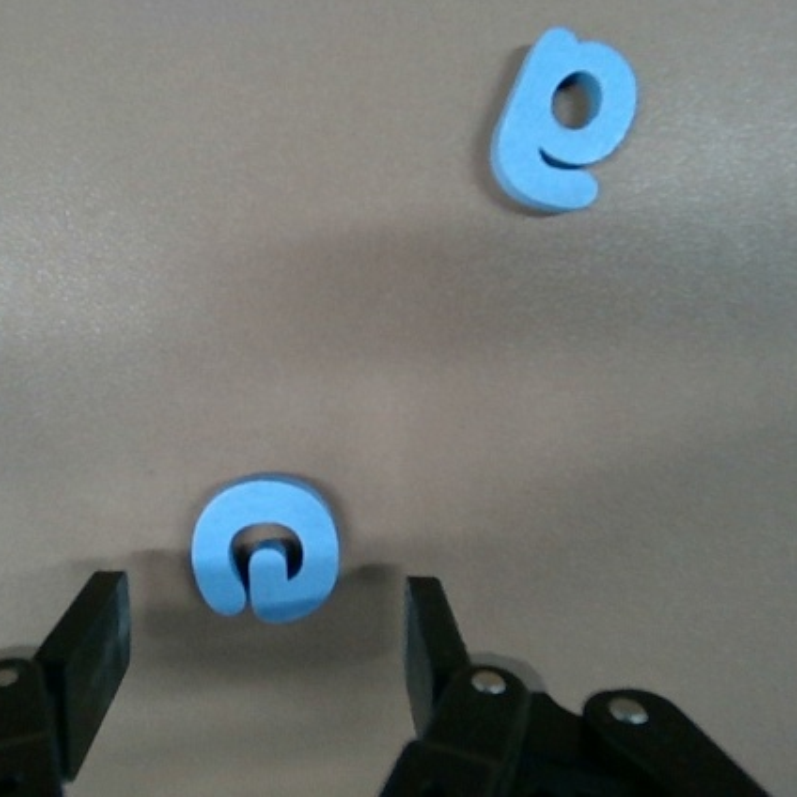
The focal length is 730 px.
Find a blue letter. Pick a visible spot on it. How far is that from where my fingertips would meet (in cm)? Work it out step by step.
Where the fingertips would meet: at (264, 629), depth ≈ 16.4 cm
Blue letter: at (540, 153), depth ≈ 14.8 cm
Ahead = object depth − fingertip depth = 14.8 − 16.4 = -1.6 cm
Right of the fingertips ≈ 5.7 cm
Down from the fingertips ≈ -10.3 cm
Distance = √(ahead² + right² + down²) = √((-1.6)² + 5.7² + (-10.3)²) = 11.9 cm
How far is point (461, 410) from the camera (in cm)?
16.0
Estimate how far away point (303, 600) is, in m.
0.157
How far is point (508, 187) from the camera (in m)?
0.150
